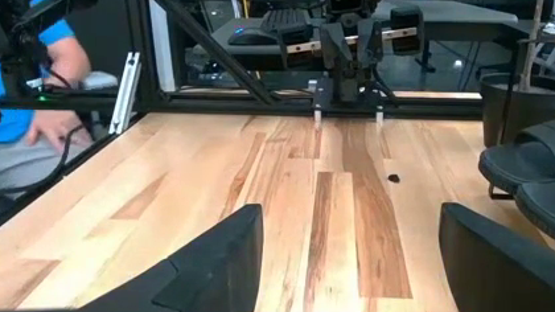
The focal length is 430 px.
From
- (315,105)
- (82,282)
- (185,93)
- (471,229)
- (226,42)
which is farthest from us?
(226,42)

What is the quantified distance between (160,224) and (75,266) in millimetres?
85

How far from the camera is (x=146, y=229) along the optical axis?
438 millimetres

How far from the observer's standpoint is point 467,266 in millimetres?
87

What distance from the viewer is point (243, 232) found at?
0.289ft

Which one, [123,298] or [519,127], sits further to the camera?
[519,127]

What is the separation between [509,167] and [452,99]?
41.9 centimetres

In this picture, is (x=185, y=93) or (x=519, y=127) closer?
(x=519, y=127)

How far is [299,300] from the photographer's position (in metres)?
0.336

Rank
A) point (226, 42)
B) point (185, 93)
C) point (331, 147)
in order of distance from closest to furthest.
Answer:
point (331, 147) < point (185, 93) < point (226, 42)

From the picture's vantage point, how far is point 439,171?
539mm

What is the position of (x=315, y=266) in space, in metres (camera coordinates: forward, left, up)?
(0.374, -0.034, -0.096)

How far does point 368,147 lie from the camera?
2.032 ft

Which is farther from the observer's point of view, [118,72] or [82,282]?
[118,72]

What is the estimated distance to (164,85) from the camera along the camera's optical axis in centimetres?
80.1

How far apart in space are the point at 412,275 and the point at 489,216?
0.136m

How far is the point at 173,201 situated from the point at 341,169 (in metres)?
0.210

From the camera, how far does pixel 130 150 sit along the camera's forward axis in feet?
2.056

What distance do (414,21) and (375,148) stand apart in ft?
0.599

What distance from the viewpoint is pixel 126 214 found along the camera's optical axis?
1.522 feet

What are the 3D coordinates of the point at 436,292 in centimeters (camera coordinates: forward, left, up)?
(33.5, -12.8, -11.0)

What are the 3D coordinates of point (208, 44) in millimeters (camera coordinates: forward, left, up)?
(720, 112, 185)

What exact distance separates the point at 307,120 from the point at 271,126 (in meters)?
0.065
